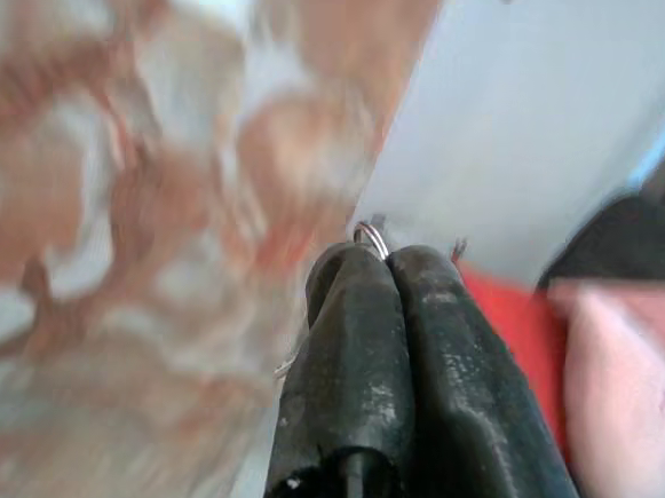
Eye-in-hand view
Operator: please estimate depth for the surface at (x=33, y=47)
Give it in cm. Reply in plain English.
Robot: From the viewpoint of this photo, the surface at (x=33, y=47) is 13.1 centimeters away.
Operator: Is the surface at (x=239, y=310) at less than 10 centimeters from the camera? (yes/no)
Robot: no
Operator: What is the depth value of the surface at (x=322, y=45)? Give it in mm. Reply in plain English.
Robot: Measured from the camera, the surface at (x=322, y=45) is 202 millimeters away.
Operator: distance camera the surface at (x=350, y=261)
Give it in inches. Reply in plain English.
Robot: The distance from the camera to the surface at (x=350, y=261) is 3.2 inches.
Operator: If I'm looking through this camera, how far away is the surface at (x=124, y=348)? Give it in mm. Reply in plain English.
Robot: From the viewpoint of this photo, the surface at (x=124, y=348) is 214 millimeters away.
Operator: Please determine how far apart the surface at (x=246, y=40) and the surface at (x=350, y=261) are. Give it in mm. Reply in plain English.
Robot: The surface at (x=246, y=40) and the surface at (x=350, y=261) are 130 millimeters apart.
